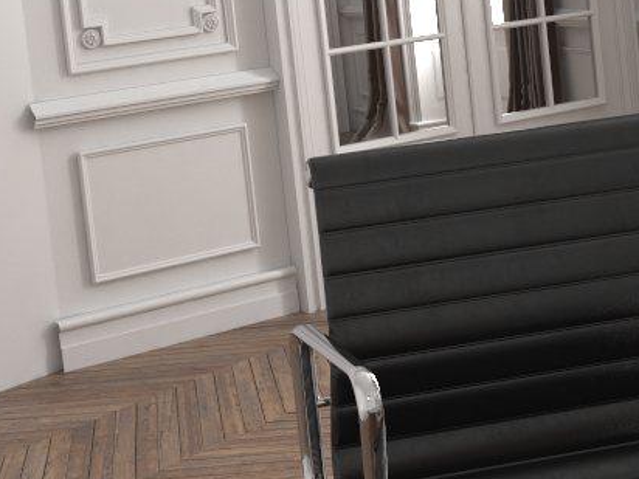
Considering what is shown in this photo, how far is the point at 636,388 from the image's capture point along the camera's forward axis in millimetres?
1746

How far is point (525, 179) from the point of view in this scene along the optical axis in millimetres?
1705

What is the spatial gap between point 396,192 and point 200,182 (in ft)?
9.04

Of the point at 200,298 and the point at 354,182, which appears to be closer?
the point at 354,182

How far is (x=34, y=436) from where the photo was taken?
3646 millimetres

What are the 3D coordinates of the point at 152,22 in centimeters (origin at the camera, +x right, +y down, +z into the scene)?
(-52, -68, 423)

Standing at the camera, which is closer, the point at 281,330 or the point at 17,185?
the point at 17,185

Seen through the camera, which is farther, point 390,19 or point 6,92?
point 390,19

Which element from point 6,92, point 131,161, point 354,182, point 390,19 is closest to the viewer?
point 354,182

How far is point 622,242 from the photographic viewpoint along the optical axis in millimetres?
1716

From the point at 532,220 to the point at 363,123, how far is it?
2.97m

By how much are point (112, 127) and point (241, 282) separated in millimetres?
670

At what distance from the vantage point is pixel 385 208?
1.67 meters

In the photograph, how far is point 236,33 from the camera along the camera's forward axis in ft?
14.4

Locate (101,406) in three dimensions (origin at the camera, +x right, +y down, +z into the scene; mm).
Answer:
(-600, 456, 3835)

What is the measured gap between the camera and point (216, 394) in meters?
3.85

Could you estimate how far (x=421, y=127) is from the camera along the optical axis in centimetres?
477

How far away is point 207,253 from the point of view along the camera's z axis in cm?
443

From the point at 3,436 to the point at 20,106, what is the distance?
98 centimetres

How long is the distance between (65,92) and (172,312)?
2.56 ft

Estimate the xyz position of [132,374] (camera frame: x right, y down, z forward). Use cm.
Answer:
(-55, 39, 410)

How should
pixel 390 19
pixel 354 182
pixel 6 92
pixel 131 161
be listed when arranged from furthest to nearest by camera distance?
pixel 390 19
pixel 131 161
pixel 6 92
pixel 354 182

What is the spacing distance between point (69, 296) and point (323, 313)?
85 centimetres
